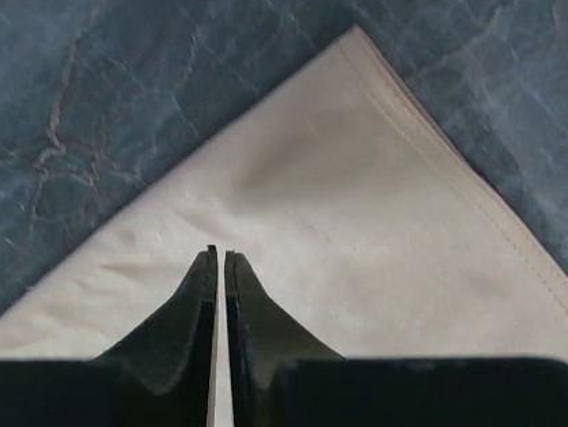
Question: I want to know how far the spot at <33, 159> is from the camera. Measure in centimetres.
Answer: ~18.0 centimeters

Question: Okay, the spot at <540, 104> versus the spot at <351, 278>: which one's closer to the camera?
Answer: The spot at <540, 104>

Question: At what distance from the camera does the spot at <443, 371> appear in centimetres?
Answer: ~3.6 centimeters

Question: Distance from the spot at <540, 104> to the spot at <515, 31> in centimetres?
Answer: ~2.2 centimeters

